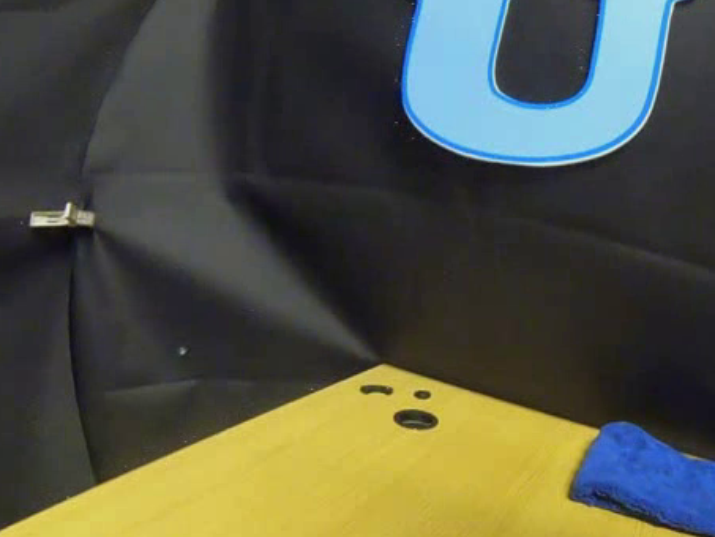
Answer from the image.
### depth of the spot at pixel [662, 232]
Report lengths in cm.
Roughly 45.4cm.

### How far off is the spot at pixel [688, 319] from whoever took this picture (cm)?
Roughly 45.1cm.

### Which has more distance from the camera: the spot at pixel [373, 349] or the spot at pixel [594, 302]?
The spot at pixel [373, 349].

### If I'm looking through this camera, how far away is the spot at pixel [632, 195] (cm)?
Roughly 46.7cm.

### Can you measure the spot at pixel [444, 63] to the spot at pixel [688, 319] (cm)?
Roughly 43.1cm.

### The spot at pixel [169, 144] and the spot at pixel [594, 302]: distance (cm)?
Roughly 67.7cm.

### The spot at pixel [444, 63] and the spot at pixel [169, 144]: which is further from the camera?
The spot at pixel [169, 144].

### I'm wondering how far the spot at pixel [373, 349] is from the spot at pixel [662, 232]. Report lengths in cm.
Roughly 43.8cm.

